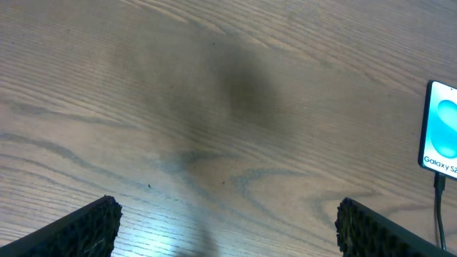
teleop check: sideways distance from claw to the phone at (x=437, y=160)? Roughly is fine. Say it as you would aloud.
Right: thirty-three centimetres
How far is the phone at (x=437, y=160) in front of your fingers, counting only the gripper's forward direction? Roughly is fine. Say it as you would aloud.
Twenty-three centimetres
